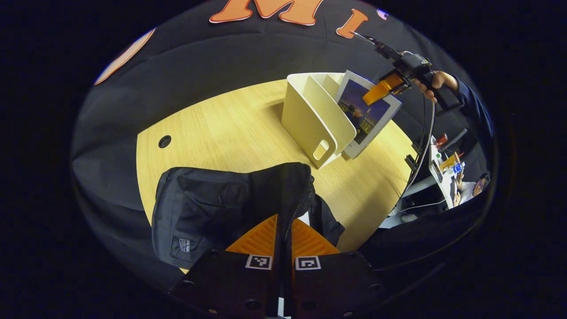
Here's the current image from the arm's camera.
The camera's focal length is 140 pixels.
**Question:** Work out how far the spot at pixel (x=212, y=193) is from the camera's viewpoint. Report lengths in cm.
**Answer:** 29.8 cm.

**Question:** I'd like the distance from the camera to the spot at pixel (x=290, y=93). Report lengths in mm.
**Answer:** 332 mm.

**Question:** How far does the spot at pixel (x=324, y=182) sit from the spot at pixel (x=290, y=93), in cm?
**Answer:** 29.4 cm.

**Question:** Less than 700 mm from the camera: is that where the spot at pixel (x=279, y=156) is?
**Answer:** Yes.

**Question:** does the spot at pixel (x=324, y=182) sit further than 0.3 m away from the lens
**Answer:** Yes.

